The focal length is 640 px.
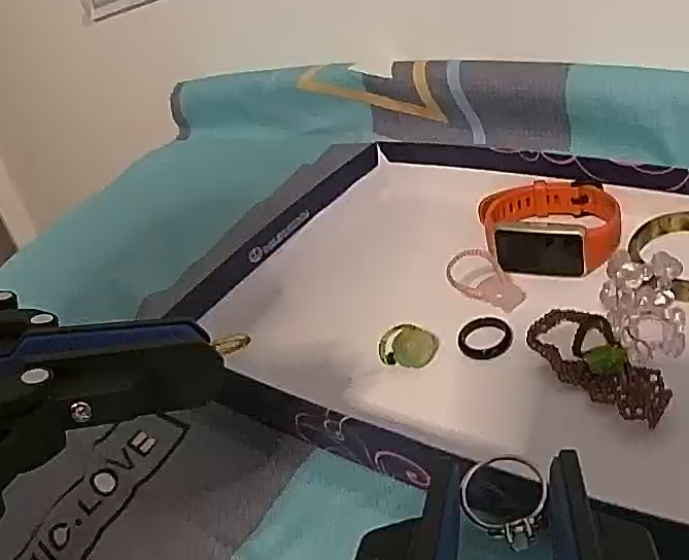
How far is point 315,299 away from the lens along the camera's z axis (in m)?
0.316

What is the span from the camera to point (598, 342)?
231 mm

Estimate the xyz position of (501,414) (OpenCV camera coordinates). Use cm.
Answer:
(5.6, 4.9, 22.2)

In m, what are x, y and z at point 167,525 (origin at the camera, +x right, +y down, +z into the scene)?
(-0.074, 0.093, 0.230)

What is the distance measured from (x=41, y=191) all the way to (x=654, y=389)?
1291 mm

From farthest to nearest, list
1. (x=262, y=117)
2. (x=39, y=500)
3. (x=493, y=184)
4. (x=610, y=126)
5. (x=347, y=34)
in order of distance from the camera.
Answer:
(x=262, y=117) > (x=347, y=34) > (x=610, y=126) > (x=493, y=184) > (x=39, y=500)

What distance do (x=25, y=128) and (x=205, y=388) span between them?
1.158 metres

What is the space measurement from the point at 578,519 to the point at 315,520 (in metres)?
0.139

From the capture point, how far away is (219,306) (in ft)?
1.010

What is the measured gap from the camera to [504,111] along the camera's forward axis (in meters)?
0.411

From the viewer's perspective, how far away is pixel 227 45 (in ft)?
1.943

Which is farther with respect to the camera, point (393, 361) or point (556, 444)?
point (393, 361)

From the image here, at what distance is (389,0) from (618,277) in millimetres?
306

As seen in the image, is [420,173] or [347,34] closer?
[420,173]

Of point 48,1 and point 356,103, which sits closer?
point 356,103

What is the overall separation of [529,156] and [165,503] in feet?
0.799

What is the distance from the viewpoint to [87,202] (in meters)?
0.555

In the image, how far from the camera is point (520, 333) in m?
0.252

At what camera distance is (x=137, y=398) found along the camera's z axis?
0.147 metres

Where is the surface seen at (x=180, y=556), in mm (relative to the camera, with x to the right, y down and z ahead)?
(-66, 100, 216)

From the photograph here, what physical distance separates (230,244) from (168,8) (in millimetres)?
373

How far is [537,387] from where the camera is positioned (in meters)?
0.226

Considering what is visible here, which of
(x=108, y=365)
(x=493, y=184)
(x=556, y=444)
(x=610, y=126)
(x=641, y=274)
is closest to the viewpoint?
(x=108, y=365)
